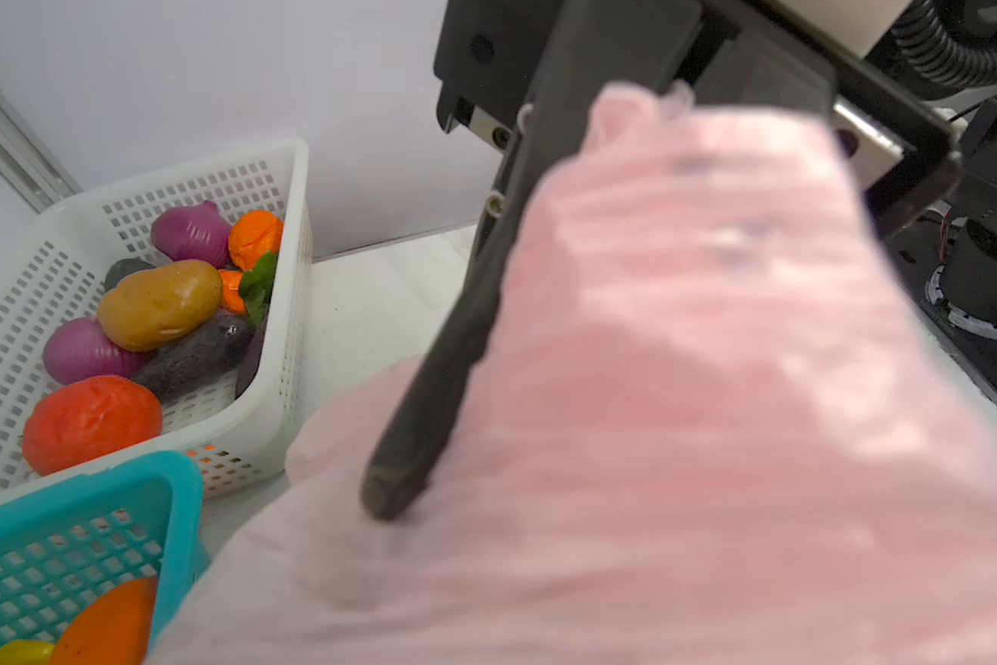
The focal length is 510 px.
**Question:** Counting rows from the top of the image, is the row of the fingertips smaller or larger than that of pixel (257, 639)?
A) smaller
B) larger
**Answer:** A) smaller

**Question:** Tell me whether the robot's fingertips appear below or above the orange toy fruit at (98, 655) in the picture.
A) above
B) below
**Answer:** A) above

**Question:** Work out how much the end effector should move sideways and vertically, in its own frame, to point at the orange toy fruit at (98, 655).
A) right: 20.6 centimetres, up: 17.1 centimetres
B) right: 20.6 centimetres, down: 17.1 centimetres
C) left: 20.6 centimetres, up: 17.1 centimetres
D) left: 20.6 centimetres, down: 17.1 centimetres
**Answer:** D) left: 20.6 centimetres, down: 17.1 centimetres

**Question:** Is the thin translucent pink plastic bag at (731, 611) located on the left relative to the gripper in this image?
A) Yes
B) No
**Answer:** B) No

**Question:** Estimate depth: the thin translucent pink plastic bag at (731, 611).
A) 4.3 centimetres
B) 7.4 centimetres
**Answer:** A) 4.3 centimetres

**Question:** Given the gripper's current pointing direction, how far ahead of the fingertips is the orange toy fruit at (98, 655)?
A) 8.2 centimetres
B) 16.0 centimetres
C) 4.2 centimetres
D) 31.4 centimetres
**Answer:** A) 8.2 centimetres

